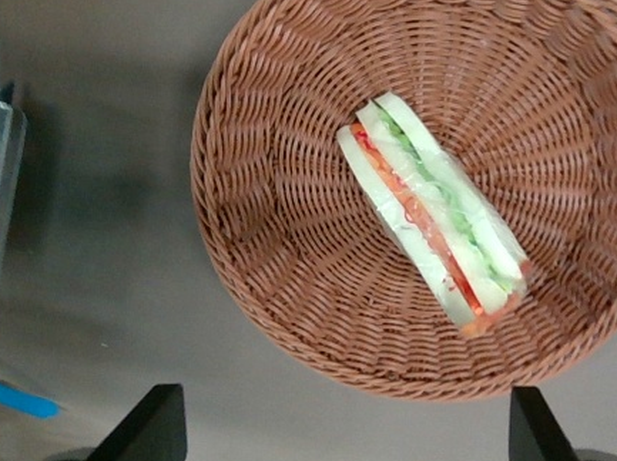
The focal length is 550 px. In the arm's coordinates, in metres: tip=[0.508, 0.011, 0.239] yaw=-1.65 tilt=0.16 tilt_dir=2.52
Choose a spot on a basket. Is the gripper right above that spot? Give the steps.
Basket: at (289, 296)
Going straight down, the gripper lands at: (390, 234)
Offset right in the image ≈ -0.075 m
Offset up in the image ≈ -0.067 m
Image right, in the arm's axes = (cos(yaw), sin(yaw)) = (cos(-1.65), sin(-1.65)) = (-0.079, -0.997)
Image up, in the arm's axes = (-sin(yaw), cos(yaw)) = (0.997, -0.079)
Move = offset right × image right + offset up × image up = -0.075 × (-0.079, -0.997) + (-0.067) × (0.997, -0.079) = (-0.061, 0.080) m
Goal = tip + move = (0.508, 0.011) + (-0.061, 0.080) = (0.447, 0.091) m
Distance to move = √((-0.061)² + 0.080²) = 0.101 m
Lined up (within 0.02 m)? 0.101 ≥ 0.02, so no
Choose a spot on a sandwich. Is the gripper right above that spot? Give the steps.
Sandwich: at (432, 209)
Going straight down, the gripper lands at: (390, 234)
Offset right in the image ≈ 0.023 m
Offset up in the image ≈ 0.015 m
Image right, in the arm's axes = (cos(yaw), sin(yaw)) = (cos(-1.65), sin(-1.65)) = (-0.079, -0.997)
Image up, in the arm's axes = (-sin(yaw), cos(yaw)) = (0.997, -0.079)
Move = offset right × image right + offset up × image up = 0.023 × (-0.079, -0.997) + 0.015 × (0.997, -0.079) = (0.013, -0.024) m
Goal = tip + move = (0.508, 0.011) + (0.013, -0.024) = (0.521, -0.013) m
Distance to move = √(0.013² + (-0.024)²) = 0.027 m
Lined up (within 0.02 m)? 0.027 ≥ 0.02, so no
